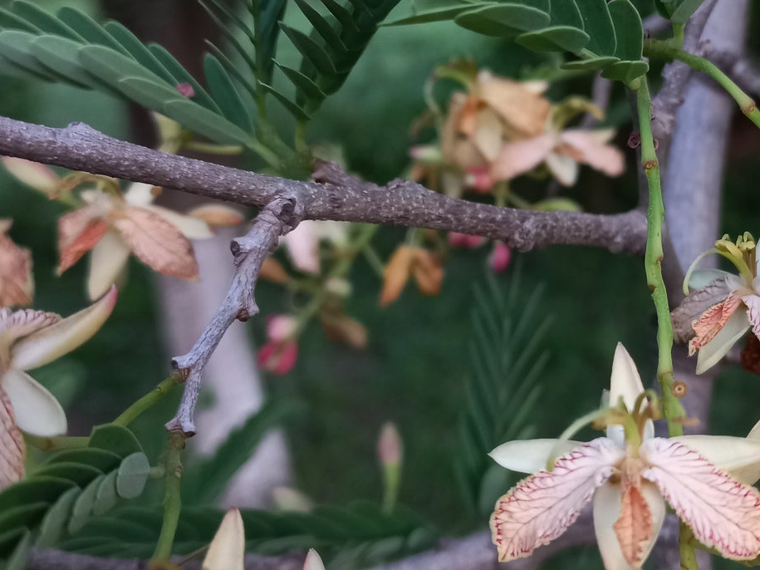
Input: distance camera the green stem @ 655,257
Give it in centimeters. Format: JSON
Output: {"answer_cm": 13.4}
Input: how long the thin twig @ 236,296 is, in centimeters? Format: JSON
Output: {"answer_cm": 2.5}
Input: For a two-finger grasp, how wide is the thin twig @ 236,296, in centimeters? Format: JSON
Output: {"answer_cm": 0.3}
